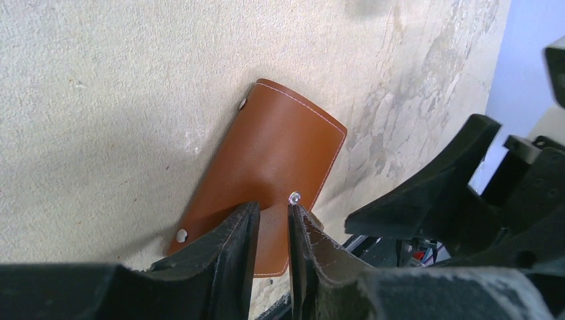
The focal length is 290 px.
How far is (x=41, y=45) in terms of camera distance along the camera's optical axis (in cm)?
9.3

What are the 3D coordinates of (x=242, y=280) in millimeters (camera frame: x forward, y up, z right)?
(101, -42, -16)

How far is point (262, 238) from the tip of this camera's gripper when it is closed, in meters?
0.022

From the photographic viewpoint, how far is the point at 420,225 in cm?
21.2

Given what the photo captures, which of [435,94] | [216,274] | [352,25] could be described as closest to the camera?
[216,274]

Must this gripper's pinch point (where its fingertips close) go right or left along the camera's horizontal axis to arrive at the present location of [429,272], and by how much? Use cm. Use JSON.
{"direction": "right", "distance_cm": 2.5}

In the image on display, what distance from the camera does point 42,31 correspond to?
0.302ft

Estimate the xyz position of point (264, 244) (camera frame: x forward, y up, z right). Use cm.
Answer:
(16.2, -4.6, -1.3)

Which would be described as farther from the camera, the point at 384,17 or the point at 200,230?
the point at 384,17

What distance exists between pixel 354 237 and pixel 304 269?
0.241 m

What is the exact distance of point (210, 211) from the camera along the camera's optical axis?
5.58 inches

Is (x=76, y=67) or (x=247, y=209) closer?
(x=76, y=67)

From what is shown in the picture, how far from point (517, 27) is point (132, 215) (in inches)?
25.67

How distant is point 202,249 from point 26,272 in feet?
0.177

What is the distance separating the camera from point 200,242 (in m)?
0.090

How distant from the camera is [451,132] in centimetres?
43.4

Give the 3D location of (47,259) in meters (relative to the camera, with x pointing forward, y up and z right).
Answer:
(0.110, -0.037, -0.093)

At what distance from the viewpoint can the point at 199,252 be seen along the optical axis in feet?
0.269

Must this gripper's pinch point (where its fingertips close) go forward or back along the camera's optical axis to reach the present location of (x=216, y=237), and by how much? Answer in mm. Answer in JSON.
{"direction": "back", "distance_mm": 54}

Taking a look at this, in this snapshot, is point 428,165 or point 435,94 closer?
point 428,165

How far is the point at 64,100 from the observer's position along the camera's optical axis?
101mm

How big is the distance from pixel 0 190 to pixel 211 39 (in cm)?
9.8

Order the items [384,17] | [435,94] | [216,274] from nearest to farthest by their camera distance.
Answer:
1. [216,274]
2. [384,17]
3. [435,94]

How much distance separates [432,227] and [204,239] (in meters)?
0.183

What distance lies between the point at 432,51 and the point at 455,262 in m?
0.242

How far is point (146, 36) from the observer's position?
4.45 inches

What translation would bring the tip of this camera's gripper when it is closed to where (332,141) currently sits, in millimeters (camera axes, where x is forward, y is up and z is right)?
(22, 37, 35)
